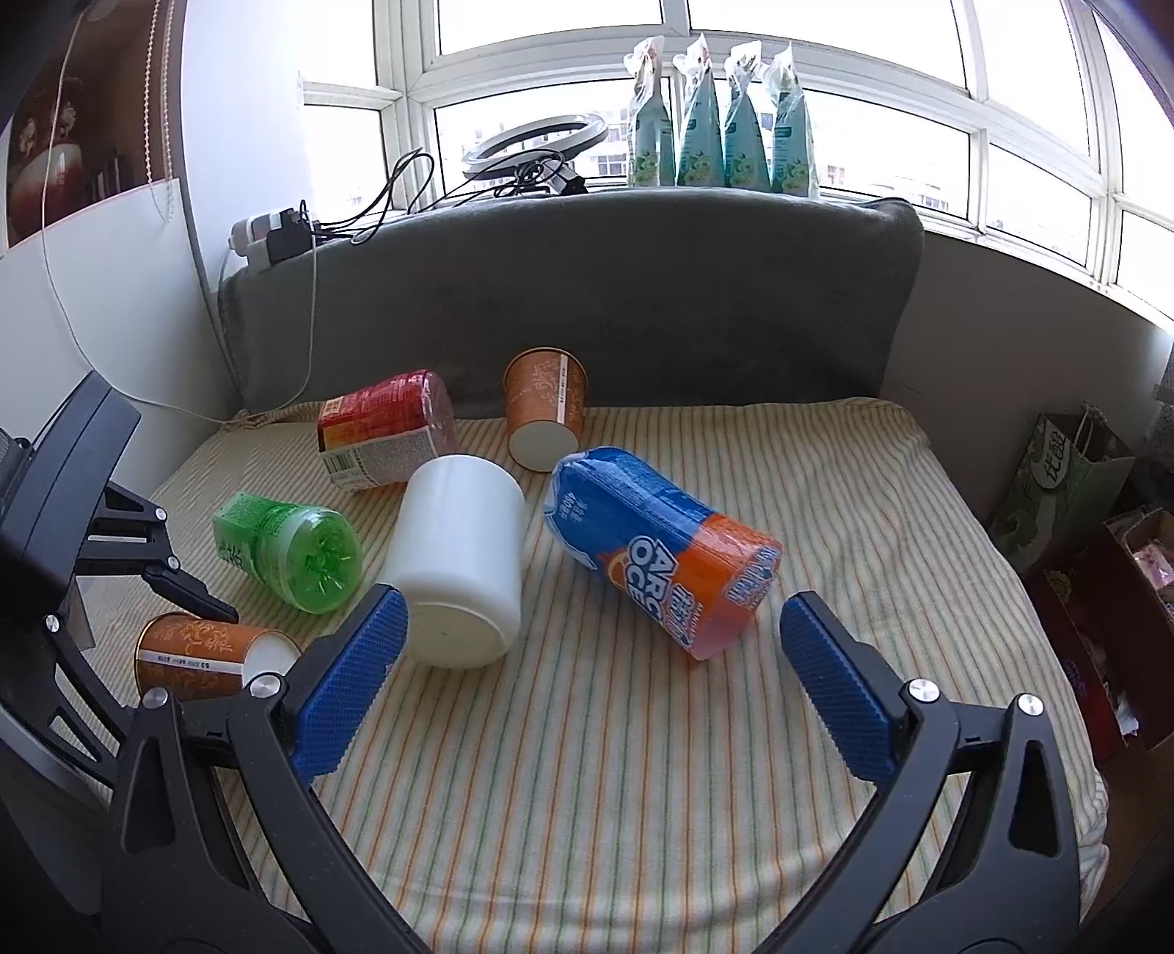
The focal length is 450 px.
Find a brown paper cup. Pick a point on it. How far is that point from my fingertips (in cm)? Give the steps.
Where the fingertips would meet: pixel (593, 589), depth ~ 12.9 cm
Brown paper cup: pixel (544, 382), depth ~ 33.2 cm
Ahead = object depth - fingertip depth = 33.2 - 12.9 = 20.3 cm
Right of the fingertips ~ -3.5 cm
Down from the fingertips ~ -9.8 cm
Total distance = sqrt(ahead**2 + right**2 + down**2) = sqrt(20.3**2 + (-3.5)**2 + (-9.8)**2) = 22.8 cm
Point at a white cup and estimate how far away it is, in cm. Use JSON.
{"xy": [454, 555], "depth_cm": 18.7}
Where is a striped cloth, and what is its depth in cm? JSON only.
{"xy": [596, 789], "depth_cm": 15.3}
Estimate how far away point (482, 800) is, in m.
0.150
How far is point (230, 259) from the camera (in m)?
0.447
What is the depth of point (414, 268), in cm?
39.0
